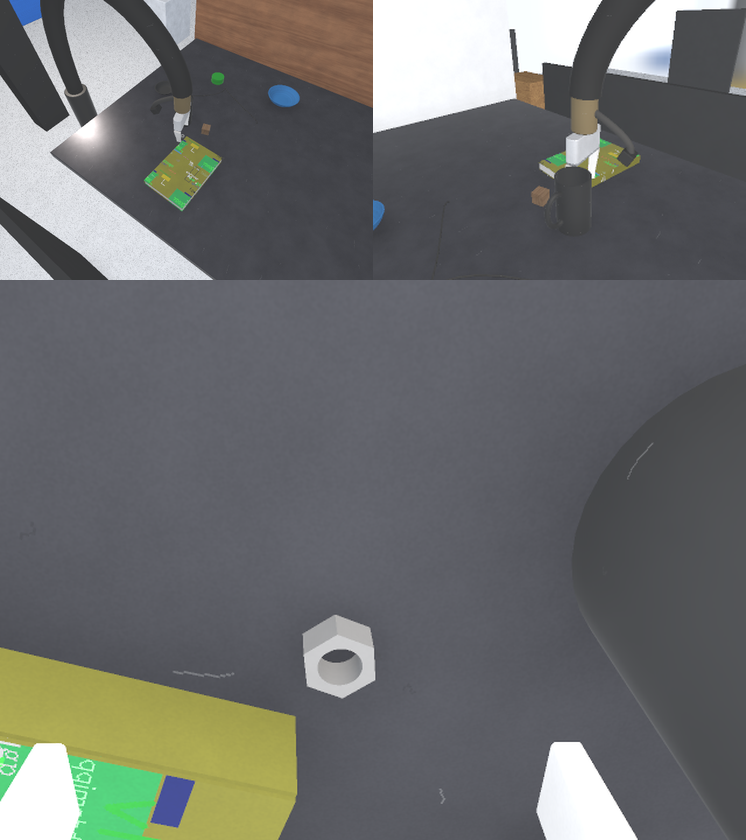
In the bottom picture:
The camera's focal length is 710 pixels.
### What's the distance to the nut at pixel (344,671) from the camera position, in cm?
About 13.7 cm.

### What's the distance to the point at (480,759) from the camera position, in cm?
Close to 15.7 cm.

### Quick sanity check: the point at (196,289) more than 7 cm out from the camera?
yep

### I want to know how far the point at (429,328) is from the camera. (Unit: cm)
Somewhere near 11.0 cm.

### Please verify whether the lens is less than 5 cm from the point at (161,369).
nope

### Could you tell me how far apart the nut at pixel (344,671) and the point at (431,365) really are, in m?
Looks like 0.059 m.

